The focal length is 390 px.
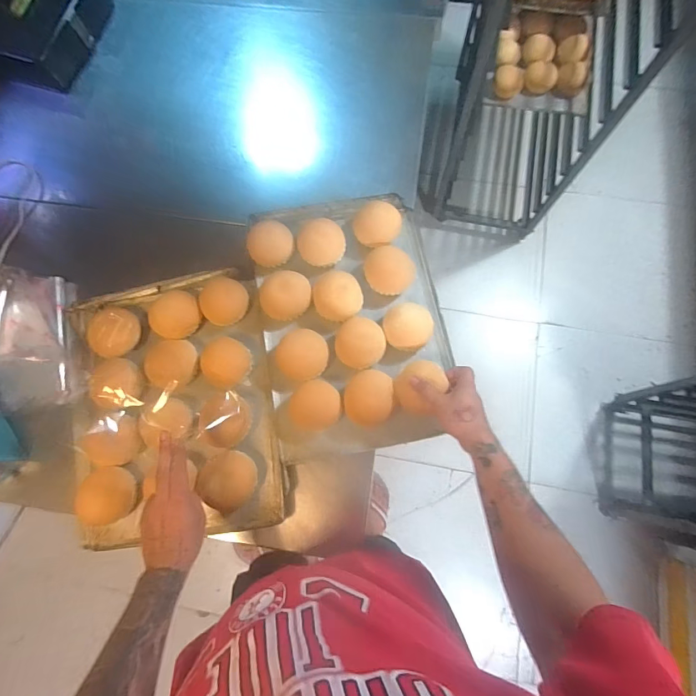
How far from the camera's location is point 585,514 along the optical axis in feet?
4.240

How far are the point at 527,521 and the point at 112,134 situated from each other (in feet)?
3.677

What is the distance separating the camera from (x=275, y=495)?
66.4 cm

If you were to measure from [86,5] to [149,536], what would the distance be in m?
1.183

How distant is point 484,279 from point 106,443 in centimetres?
142.7

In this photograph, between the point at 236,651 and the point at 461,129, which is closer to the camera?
the point at 236,651

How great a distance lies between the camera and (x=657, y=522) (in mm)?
1220

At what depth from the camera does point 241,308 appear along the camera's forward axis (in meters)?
0.740

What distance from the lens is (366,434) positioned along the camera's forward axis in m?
0.669

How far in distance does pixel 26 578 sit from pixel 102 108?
162.2 centimetres

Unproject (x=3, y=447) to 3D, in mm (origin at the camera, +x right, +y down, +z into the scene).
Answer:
(-620, 179, 697)

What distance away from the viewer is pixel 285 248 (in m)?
0.750

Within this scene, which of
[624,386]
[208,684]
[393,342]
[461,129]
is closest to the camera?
[208,684]

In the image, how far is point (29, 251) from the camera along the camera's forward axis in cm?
80.1

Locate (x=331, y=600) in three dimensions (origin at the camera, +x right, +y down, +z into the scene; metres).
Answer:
(-0.017, 0.248, 0.381)

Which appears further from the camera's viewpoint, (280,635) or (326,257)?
(326,257)

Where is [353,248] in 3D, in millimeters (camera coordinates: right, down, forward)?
(11, -199, 776)

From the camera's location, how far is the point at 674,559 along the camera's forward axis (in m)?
1.178

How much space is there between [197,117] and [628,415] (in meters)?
1.585

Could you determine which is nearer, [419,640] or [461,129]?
[419,640]

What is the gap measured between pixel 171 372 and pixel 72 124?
694 mm

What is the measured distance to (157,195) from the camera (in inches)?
33.53

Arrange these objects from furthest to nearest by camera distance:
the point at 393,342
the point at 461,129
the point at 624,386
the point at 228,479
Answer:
the point at 624,386
the point at 461,129
the point at 393,342
the point at 228,479
